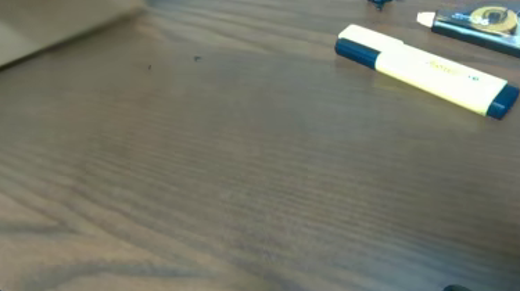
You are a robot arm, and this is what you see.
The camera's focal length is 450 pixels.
The yellow highlighter: how wide? Give it in m. Tell me briefly. Answer: The breadth of the yellow highlighter is about 0.023 metres.
What's the span of the yellow highlighter along its longest direction? Give it in m. Tell me briefly. Answer: At full length, the yellow highlighter measures close to 0.115 metres.
i need the depth for the yellow highlighter
Give it in m. Tell me briefly. Answer: The camera is separated from the yellow highlighter by 0.266 metres.
